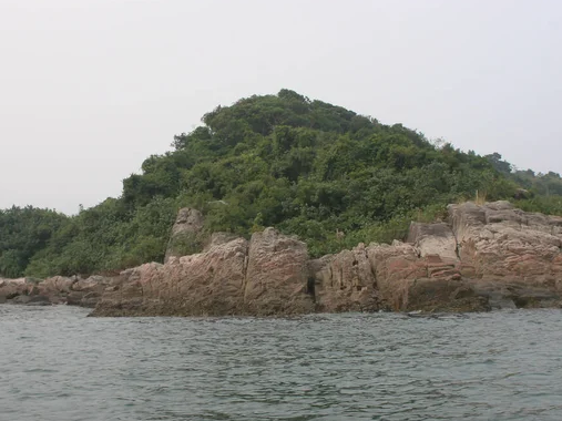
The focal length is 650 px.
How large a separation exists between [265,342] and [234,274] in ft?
25.7

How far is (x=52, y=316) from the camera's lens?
83.6 feet

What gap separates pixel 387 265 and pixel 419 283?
147 cm

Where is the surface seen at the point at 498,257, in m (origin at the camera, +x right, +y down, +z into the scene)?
(7.74, 1.68, 23.36)

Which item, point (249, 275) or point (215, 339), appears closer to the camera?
point (215, 339)

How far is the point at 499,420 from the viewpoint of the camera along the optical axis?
30.4 ft

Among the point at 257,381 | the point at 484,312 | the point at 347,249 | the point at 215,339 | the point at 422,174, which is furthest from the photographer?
the point at 422,174

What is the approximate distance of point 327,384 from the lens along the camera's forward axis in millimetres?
11781

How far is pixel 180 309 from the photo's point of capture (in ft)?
79.4

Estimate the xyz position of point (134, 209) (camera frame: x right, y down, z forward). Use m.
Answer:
(-9.77, -0.04, 43.01)

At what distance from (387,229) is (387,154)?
1079cm

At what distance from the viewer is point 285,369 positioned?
13.3 metres

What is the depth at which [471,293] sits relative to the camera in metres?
21.9

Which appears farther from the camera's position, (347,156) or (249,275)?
(347,156)

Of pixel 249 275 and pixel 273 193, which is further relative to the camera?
pixel 273 193

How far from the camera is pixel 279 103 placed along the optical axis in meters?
57.9

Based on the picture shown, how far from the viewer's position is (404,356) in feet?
46.5

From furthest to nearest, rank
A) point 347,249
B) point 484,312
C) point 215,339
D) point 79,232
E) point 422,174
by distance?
point 79,232 > point 422,174 > point 347,249 > point 484,312 > point 215,339

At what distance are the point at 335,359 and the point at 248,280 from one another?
10.2m

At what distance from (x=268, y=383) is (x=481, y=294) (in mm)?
12320

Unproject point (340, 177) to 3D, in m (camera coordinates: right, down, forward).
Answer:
(3.42, -1.87, 37.24)

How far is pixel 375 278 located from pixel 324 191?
11.8m

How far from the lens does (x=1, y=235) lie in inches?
1922
